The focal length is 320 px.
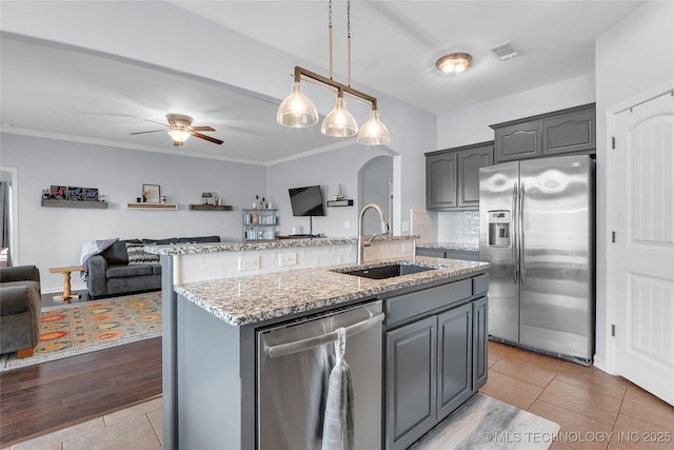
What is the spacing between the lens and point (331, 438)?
1.21 metres

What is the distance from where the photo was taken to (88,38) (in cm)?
189

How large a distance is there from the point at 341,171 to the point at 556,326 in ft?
13.8

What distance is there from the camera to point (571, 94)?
11.3 feet

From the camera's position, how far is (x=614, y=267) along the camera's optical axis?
8.35ft

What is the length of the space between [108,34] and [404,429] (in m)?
2.85

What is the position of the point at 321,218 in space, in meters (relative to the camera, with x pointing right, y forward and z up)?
(-0.31, 6.55, 0.13)

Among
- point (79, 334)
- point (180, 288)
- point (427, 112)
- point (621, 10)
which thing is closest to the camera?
point (180, 288)

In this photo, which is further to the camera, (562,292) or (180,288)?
(562,292)

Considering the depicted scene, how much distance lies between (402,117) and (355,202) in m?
2.08

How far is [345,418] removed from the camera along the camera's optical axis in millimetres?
1234

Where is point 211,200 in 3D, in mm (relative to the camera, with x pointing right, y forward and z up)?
(-2805, 7094, 540)

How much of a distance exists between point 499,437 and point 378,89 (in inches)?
131

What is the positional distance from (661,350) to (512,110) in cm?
283

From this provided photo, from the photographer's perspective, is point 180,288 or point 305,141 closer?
point 180,288

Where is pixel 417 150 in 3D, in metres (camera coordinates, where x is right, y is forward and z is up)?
(1.08, 4.27, 1.00)

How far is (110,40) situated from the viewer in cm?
195

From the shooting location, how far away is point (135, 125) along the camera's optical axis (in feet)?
16.1

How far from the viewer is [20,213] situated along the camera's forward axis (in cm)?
511

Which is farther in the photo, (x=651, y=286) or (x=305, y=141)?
(x=305, y=141)

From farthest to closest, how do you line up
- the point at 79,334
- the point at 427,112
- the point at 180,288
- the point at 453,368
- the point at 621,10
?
the point at 427,112, the point at 79,334, the point at 621,10, the point at 453,368, the point at 180,288

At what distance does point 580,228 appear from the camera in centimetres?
271

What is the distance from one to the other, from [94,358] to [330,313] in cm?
281
